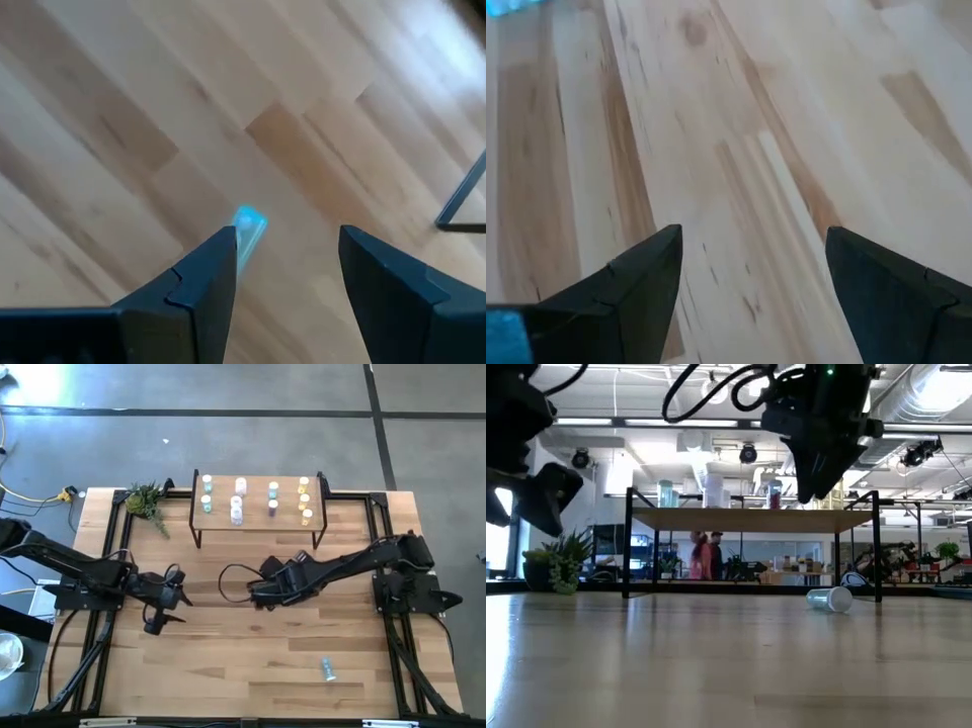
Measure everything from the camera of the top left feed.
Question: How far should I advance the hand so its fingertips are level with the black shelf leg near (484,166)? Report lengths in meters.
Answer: I'd say 0.207 meters.

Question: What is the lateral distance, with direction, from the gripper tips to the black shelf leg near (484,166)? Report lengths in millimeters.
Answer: I'd say 205 millimeters right.

